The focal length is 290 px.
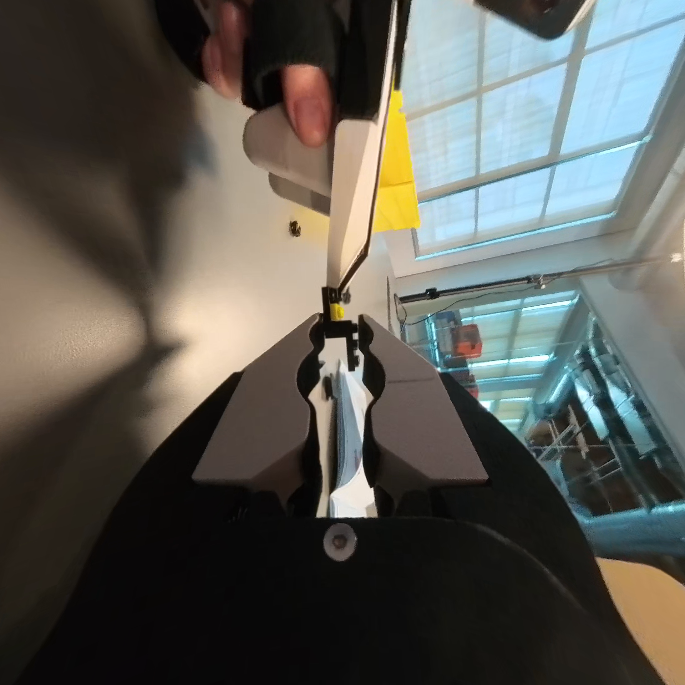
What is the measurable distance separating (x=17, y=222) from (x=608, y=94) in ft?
12.057

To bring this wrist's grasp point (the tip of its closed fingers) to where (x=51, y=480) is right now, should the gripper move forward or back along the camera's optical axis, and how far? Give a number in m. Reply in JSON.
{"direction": "back", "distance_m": 0.076}

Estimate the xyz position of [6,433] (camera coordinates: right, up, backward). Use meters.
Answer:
(-0.082, -0.022, -0.071)

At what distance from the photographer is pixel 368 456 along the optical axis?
77 millimetres

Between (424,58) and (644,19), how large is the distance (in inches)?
57.37

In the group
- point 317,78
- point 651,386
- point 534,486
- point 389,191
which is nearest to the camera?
point 534,486

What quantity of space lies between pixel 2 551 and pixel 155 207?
118 millimetres

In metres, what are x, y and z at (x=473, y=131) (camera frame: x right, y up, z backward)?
(1.152, 1.859, -2.532)

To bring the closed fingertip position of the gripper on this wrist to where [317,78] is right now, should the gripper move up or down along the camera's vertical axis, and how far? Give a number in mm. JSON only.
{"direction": "up", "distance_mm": 83}

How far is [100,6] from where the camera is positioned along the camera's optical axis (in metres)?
0.109

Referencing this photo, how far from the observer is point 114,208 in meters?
0.103

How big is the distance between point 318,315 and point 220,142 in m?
0.126

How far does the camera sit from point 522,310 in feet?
14.211

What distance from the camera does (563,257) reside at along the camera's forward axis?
319.2cm

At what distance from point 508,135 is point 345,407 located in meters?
3.299

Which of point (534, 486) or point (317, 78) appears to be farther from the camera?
point (317, 78)

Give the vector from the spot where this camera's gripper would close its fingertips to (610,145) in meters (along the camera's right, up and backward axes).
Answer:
(2.389, 1.748, -2.411)

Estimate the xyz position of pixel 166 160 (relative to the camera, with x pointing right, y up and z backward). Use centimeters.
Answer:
(-7.9, 8.1, -12.9)

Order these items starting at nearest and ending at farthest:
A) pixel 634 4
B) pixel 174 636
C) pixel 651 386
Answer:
1. pixel 174 636
2. pixel 634 4
3. pixel 651 386

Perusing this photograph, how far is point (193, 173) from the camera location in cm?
14.3

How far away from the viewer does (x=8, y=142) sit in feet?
0.258

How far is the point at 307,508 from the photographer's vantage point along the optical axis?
196 mm

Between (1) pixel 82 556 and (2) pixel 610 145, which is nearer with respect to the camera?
(1) pixel 82 556

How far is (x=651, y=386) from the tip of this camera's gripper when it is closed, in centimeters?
347.7

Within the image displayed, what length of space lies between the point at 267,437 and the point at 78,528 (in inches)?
2.46

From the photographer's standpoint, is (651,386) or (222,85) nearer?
(222,85)

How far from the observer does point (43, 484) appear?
0.248 ft
